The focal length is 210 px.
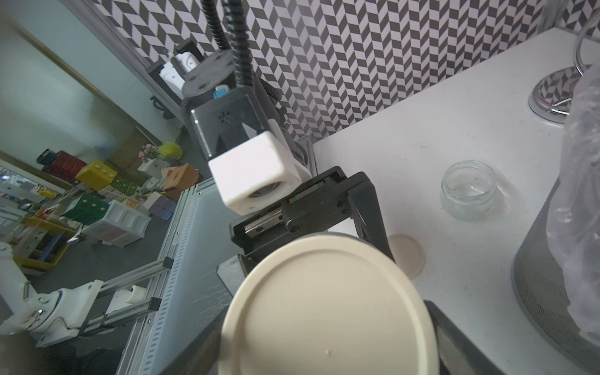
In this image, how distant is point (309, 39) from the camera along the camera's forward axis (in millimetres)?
518

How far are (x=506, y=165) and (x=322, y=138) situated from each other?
447mm

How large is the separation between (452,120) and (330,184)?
0.52 metres

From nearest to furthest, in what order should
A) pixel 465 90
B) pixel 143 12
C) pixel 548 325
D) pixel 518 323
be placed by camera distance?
1. pixel 548 325
2. pixel 518 323
3. pixel 143 12
4. pixel 465 90

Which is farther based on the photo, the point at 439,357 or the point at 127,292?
the point at 127,292

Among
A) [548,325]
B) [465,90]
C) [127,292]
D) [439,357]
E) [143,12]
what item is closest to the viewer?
[439,357]

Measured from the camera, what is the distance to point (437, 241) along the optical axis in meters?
0.38

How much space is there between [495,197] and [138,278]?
0.92 meters

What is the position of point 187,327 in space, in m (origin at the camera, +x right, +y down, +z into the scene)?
(-0.291, 0.284, 0.479)

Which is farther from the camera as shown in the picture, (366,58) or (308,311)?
(366,58)

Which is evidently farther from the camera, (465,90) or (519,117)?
(465,90)

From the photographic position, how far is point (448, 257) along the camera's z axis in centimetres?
36.2

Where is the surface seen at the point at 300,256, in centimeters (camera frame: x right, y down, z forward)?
(-0.5, 2.2, 7.9)

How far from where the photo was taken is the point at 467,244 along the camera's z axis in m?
0.36

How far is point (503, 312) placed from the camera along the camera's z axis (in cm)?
29.9

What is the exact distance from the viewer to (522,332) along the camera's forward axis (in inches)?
11.08

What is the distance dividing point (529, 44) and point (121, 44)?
1013 millimetres

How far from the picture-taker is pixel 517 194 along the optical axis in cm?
37.6

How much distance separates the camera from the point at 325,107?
2.138 feet

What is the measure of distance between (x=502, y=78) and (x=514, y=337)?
0.56 metres

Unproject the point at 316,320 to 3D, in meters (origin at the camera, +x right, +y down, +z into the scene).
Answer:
(0.001, 0.043, 0.078)

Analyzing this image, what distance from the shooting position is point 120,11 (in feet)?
1.47

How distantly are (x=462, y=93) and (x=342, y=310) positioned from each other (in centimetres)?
67.5
